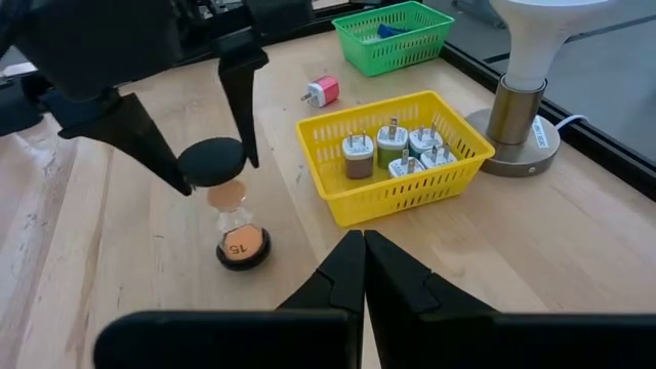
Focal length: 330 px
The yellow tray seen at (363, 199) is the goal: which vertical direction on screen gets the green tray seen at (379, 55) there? Down.
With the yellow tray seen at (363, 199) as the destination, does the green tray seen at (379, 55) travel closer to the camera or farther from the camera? Closer.
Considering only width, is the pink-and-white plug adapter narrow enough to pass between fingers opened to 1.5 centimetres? No.
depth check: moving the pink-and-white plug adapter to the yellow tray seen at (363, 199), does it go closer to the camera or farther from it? Closer.
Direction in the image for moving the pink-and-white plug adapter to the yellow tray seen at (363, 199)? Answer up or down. Down.
